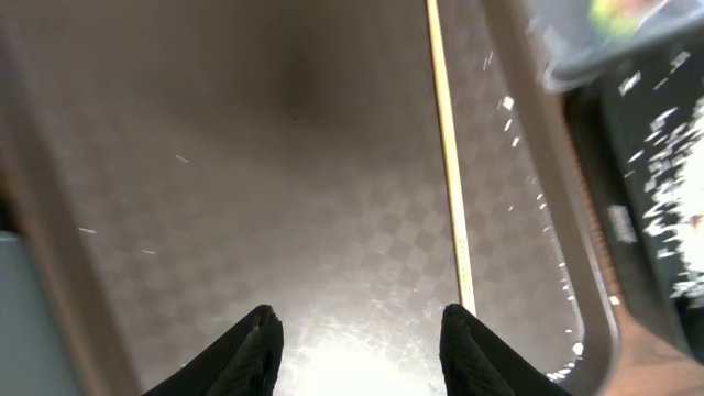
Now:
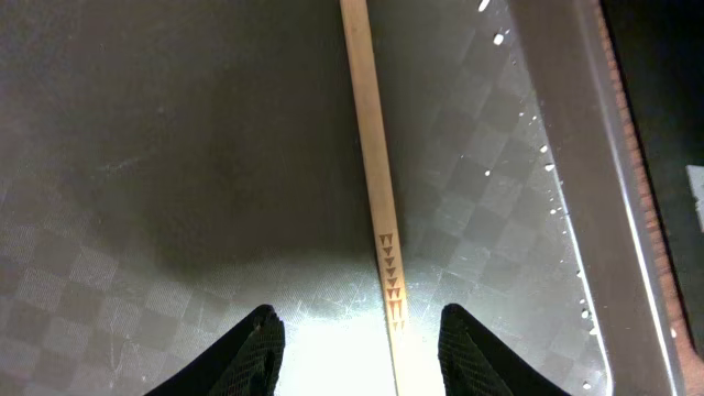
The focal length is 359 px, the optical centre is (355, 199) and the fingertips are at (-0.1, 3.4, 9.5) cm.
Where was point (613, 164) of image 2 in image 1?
[575, 205]
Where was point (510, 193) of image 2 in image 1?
[523, 219]
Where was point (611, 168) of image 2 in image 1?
[572, 209]
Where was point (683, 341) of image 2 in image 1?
[622, 306]
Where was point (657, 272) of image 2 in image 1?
[602, 266]
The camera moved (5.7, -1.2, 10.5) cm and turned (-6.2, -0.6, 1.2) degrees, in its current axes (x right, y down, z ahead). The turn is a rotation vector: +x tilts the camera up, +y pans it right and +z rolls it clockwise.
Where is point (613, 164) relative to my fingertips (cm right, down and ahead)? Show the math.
In image 1: (575, 205)
Lens distortion: small, but the parallax is too slight for a reliable depth
Depth by eye ≈ 11.4 cm
Right of the camera = (x - centre x) × depth / focal length = (613 - 355) × 11.4 / 359 = 8.2 cm
Down from the camera = (y - centre y) × depth / focal length = (164 - 199) × 11.4 / 359 = -1.1 cm
From the fingertips = (right, down, depth) - fingertips = (8.2, -1.1, 11.4) - (-0.1, 3.4, 9.5) = (8.3, -4.5, 1.9) cm
Between the fingers? no
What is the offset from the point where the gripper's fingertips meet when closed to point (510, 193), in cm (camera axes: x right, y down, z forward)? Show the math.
In image 1: (523, 219)
Lens distortion: small
Without the rotation = (523, 219) rotated by (6.2, 0.6, -1.2) degrees = (528, 177)
Parallax in x = 528 - 510 = 18 px
Pixels from centre = 528 - 355 = 173 px
Depth = (focal length × move right - pixels from centre × move ahead) / parallax = (359 × 5.7 - 173 × 10.5) / 18 = (2046.3 - 1816.5) / 18 = 229.8 / 18 = 12.8 cm
Right of the camera = (x - centre x) × depth / focal length = (510 - 355) × 12.8 / 359 = 5.5 cm
Down from the camera = (y - centre y) × depth / focal length = (193 - 199) × 12.8 / 359 = -0.2 cm
From the fingertips = (right, down, depth) - fingertips = (5.5, -0.2, 12.8) - (-0.1, 3.4, 9.5) = (5.6, -3.6, 3.3) cm
Between the fingers? no
